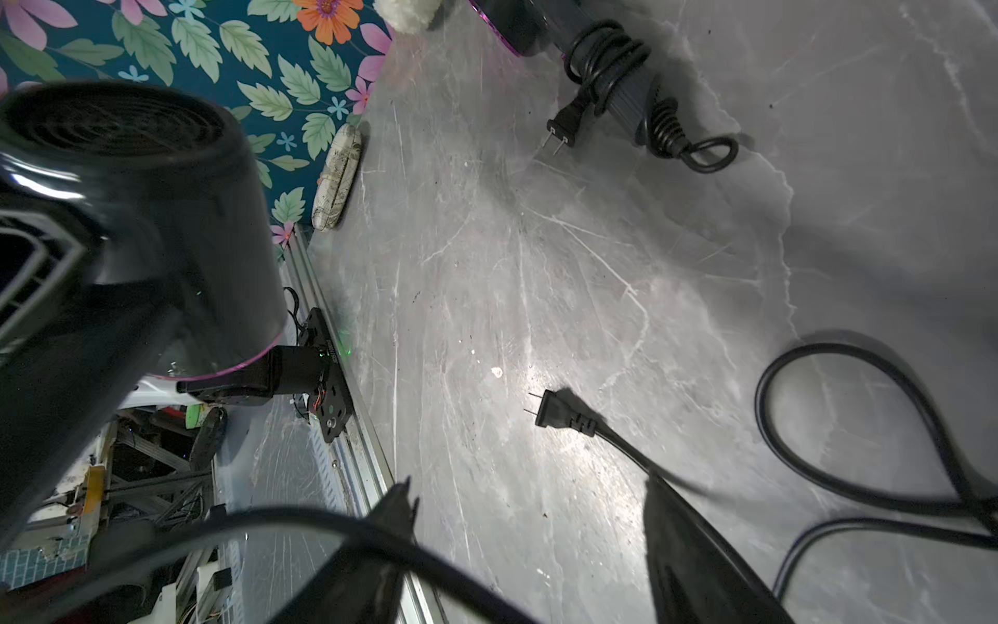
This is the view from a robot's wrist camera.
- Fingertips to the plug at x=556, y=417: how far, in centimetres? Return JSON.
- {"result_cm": 18.6}
